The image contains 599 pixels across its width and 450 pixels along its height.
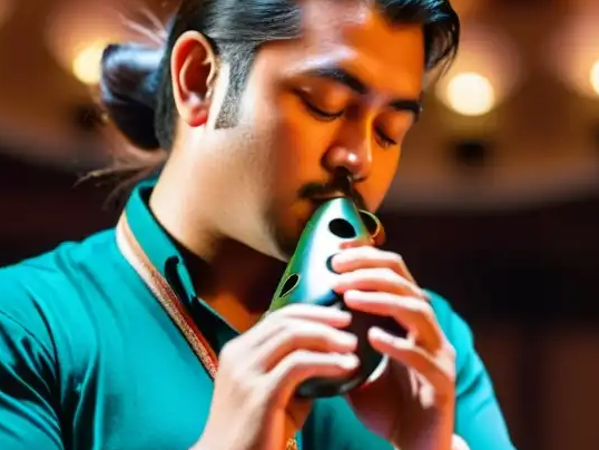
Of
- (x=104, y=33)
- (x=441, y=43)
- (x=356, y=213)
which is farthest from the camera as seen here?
(x=104, y=33)

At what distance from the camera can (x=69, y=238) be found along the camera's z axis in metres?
4.72

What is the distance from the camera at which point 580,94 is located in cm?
465

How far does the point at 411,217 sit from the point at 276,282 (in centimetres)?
333

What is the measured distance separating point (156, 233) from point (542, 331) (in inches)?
148

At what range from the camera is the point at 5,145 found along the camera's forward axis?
4696mm

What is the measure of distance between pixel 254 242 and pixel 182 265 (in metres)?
0.10

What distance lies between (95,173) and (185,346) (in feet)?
1.46

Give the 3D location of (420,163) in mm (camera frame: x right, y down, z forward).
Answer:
(366, -187, 4749)

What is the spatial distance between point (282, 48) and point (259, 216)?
0.15 meters

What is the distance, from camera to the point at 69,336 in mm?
1320

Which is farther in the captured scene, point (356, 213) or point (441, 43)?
point (441, 43)

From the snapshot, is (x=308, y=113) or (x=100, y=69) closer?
(x=308, y=113)

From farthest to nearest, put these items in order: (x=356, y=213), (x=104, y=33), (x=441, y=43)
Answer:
(x=104, y=33)
(x=441, y=43)
(x=356, y=213)

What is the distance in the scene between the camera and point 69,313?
4.40ft

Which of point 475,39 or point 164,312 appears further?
point 475,39

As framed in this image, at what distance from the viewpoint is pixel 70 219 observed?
15.1 ft

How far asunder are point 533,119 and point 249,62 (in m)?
3.52

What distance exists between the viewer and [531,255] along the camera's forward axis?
15.9 feet

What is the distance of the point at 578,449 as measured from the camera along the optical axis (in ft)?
16.8

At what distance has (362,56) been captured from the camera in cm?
132

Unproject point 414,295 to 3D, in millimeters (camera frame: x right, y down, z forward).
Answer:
(84, 52, 1148)

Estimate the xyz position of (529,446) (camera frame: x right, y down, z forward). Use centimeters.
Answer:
(75, 72, 508)
